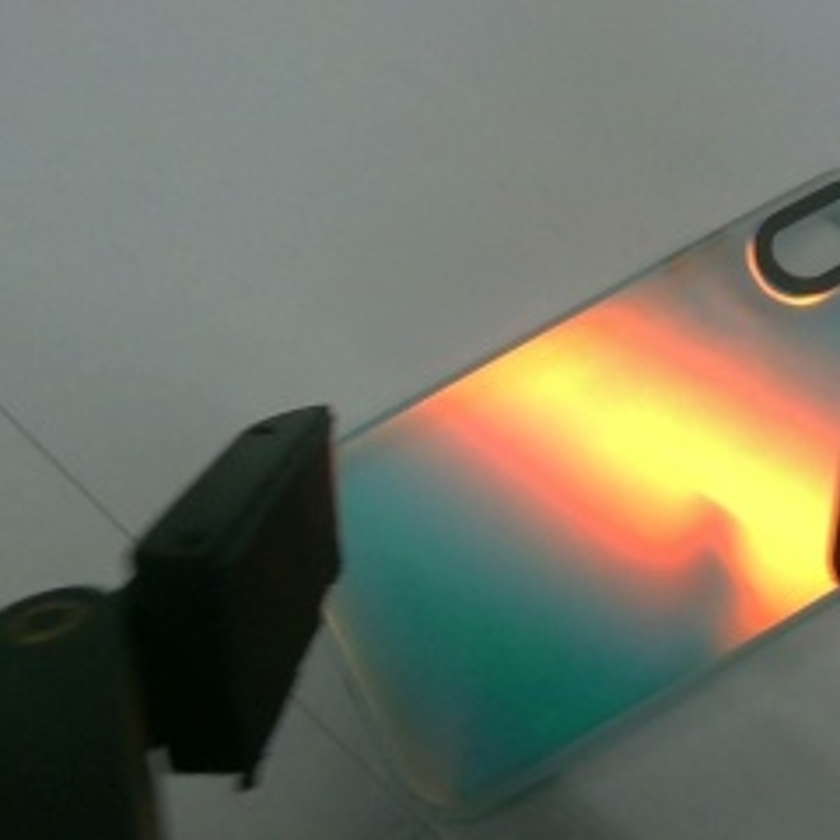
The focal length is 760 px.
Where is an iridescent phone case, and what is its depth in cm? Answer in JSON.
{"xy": [586, 498], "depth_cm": 15.7}
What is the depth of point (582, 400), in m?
0.161
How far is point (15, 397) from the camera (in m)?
0.170
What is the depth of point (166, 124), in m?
0.184
